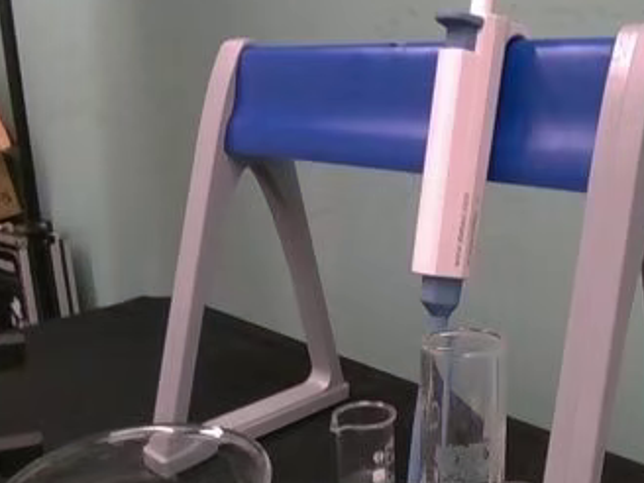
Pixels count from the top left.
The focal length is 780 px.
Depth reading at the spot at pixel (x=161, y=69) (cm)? approximately 136.7 cm
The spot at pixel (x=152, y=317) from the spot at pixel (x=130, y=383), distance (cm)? approximately 16.8 cm
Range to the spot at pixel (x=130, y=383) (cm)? approximately 68.2 cm
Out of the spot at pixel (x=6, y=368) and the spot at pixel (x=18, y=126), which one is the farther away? the spot at pixel (x=18, y=126)
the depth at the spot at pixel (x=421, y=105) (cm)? approximately 39.0 cm
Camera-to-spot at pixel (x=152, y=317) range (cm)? approximately 84.4 cm
